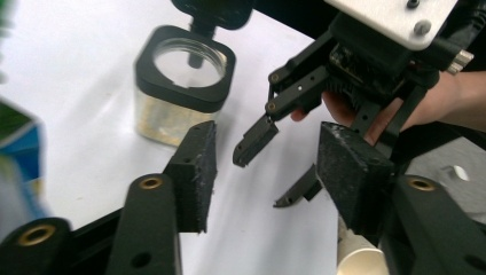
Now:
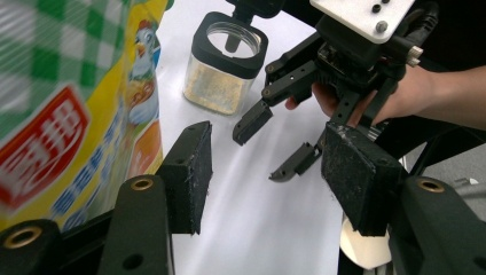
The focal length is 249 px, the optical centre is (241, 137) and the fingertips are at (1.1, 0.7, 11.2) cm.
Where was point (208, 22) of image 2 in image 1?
[155, 41]
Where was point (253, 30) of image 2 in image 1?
[217, 46]
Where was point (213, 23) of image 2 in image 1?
[163, 41]
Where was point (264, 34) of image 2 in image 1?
[230, 51]
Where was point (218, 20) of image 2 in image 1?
[170, 36]
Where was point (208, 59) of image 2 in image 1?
[157, 92]
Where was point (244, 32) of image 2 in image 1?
[206, 49]
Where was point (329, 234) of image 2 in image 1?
out of view
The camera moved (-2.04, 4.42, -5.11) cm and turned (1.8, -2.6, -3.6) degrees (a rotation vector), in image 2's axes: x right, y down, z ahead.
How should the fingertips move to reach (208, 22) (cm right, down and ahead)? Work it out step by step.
Same point in image 1: (155, 41)
Lens distortion: small
With the camera's turn undone = (155, 41) rotated by (-1.8, 2.6, 3.6) degrees = (174, 46)
Parallax in x = 174 - 208 = -34 px
Pixels from centre = 174 - 241 = -67 px
Depth = (focal length · move right - pixels from centre · move ahead) / parallax = (249 · (-2.04) - (-67) · (-5.11)) / (-34) = (-507.96 - 342.37) / (-34) = -850.33 / (-34) = 25.0 cm
Right of the camera = (x - centre x) · depth / focal length = (208 - 241) · 25.0 / 249 = -3.3 cm
Down from the camera = (y - centre y) · depth / focal length = (22 - 137) · 25.0 / 249 = -11.5 cm
From the fingertips = (right, down, depth) - fingertips = (-3.3, -11.5, 25.0) - (1.1, 0.7, 11.2) = (-4.4, -12.2, 13.8) cm
Between the fingers? no
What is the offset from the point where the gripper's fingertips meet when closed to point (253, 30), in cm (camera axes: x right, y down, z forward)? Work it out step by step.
Same point in image 1: (217, 46)
Lens distortion: small
With the camera's turn undone = (217, 46) rotated by (-1.8, 2.6, 3.6) degrees = (234, 54)
Parallax in y = 54 - 30 = 24 px
Pixels from centre = 54 - 137 = -83 px
Depth = (focal length · move down - pixels from centre · move ahead) / parallax = (249 · 4.42 - (-83) · (-5.11)) / 24 = (1100.58 - 424.13) / 24 = 676.45 / 24 = 28.2 cm
Right of the camera = (x - centre x) · depth / focal length = (253 - 241) · 28.2 / 249 = 1.4 cm
Down from the camera = (y - centre y) · depth / focal length = (30 - 137) · 28.2 / 249 = -12.1 cm
From the fingertips = (right, down, depth) - fingertips = (1.4, -12.1, 28.2) - (1.1, 0.7, 11.2) = (0.3, -12.8, 17.0) cm
Between the fingers? no
